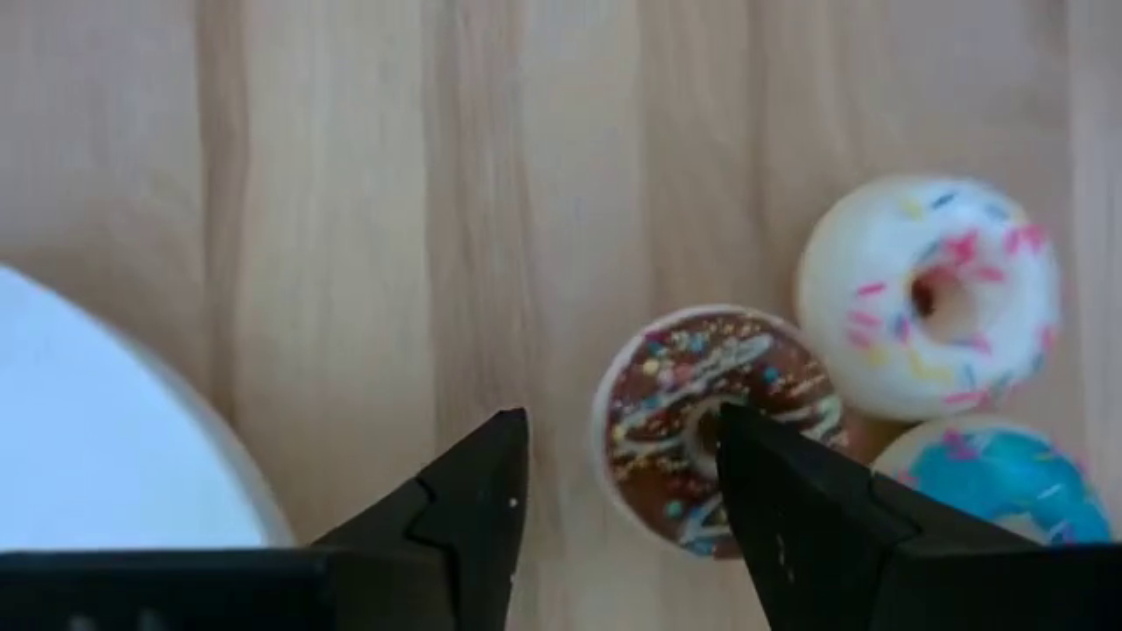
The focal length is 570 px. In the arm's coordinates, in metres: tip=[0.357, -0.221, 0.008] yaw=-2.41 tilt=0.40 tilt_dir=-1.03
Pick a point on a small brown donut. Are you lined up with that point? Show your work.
Small brown donut: pixel (717, 426)
Spot straight below the gripper: (616, 419)
Gap right in the image: about 0.019 m
Gap up in the image: about -0.003 m
Image right, in the arm's axes = (cos(yaw), sin(yaw)) = (cos(-2.41), sin(-2.41)) = (-0.744, -0.668)
Image up, in the arm's axes = (-sin(yaw), cos(yaw)) = (0.668, -0.744)
Move = gap right * image right + gap up * image up = 0.019 * (-0.744, -0.668) + (-0.003) * (0.668, -0.744) = (-0.016, -0.010) m
Goal = tip + move = (0.357, -0.221) + (-0.016, -0.010) = (0.341, -0.231) m
Length of the move = sqrt((-0.016)^2 + (-0.010)^2) = 0.019 m
Lined up (within 0.02 m)? 0.019 < 0.02, so yes
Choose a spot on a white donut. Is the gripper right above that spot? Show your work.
White donut: pixel (926, 293)
Spot straight below the gripper: (616, 419)
Gap right in the image: about 0.062 m
Gap up in the image: about 0.023 m
Image right, in the arm's axes = (cos(yaw), sin(yaw)) = (cos(-2.41), sin(-2.41)) = (-0.744, -0.668)
Image up, in the arm's axes = (-sin(yaw), cos(yaw)) = (0.668, -0.744)
Move = gap right * image right + gap up * image up = 0.062 * (-0.744, -0.668) + 0.023 * (0.668, -0.744) = (-0.031, -0.059) m
Goal = tip + move = (0.357, -0.221) + (-0.031, -0.059) = (0.326, -0.280) m
Length of the move = sqrt((-0.031)^2 + (-0.059)^2) = 0.067 m
Lined up (within 0.02 m)? 0.067 >= 0.02, so no
